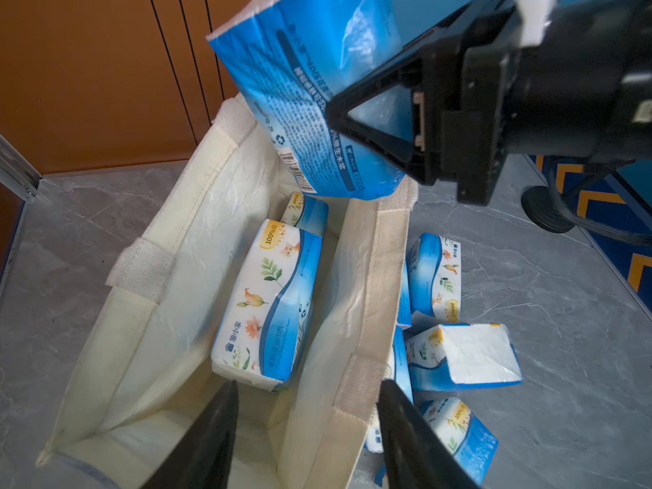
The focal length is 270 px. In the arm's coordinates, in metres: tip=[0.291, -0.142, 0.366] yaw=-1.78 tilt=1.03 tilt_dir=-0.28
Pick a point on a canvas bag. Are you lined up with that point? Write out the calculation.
Canvas bag: at (182, 261)
Where the gripper would land if lowered straight down: (283, 415)
Offset right in the image ~ -0.095 m
Offset up in the image ~ 0.097 m
Image right, in the arm's axes = (cos(yaw), sin(yaw)) = (cos(-1.78), sin(-1.78)) = (-0.208, -0.978)
Image up, in the arm's axes = (-sin(yaw), cos(yaw)) = (0.978, -0.208)
Move = offset right * image right + offset up * image up = -0.095 * (-0.208, -0.978) + 0.097 * (0.978, -0.208) = (0.115, 0.073) m
Goal = tip + move = (0.291, -0.142) + (0.115, 0.073) = (0.406, -0.069) m
Distance to move = sqrt(0.115**2 + 0.073**2) = 0.136 m
Lined up (within 0.02 m)? 0.136 >= 0.02, so no
